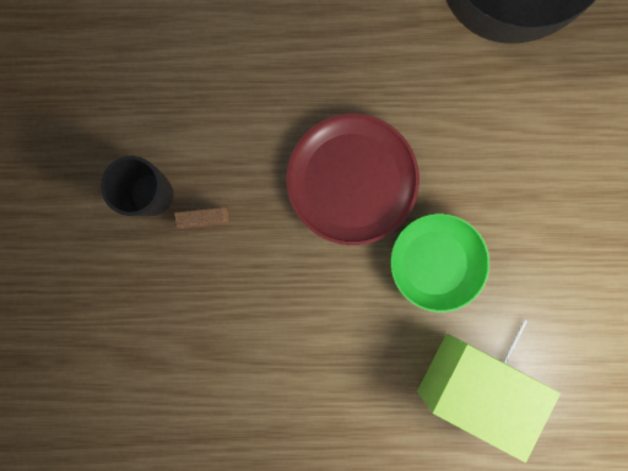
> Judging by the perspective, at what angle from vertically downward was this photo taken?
About 3°.
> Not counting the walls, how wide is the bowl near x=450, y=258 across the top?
About 110 mm.
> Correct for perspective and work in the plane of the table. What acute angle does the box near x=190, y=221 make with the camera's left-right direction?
About 6°.
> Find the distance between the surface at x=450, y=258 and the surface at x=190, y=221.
About 317 mm.
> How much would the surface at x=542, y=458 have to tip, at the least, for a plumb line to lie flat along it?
About 90°.
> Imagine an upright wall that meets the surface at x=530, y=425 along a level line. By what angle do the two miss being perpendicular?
About 0°.
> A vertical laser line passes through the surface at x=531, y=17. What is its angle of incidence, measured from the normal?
About 0°.
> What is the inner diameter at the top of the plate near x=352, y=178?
About 153 mm.
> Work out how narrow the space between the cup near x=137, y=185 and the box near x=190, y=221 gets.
About 14 mm.
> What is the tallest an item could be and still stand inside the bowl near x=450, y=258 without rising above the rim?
About 30 mm.
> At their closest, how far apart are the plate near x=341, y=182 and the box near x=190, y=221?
About 78 mm.
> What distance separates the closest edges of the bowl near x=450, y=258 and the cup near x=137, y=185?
About 272 mm.
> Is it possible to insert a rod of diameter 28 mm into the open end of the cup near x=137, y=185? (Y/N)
Y.
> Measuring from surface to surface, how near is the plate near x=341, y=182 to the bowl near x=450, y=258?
About 9 mm.
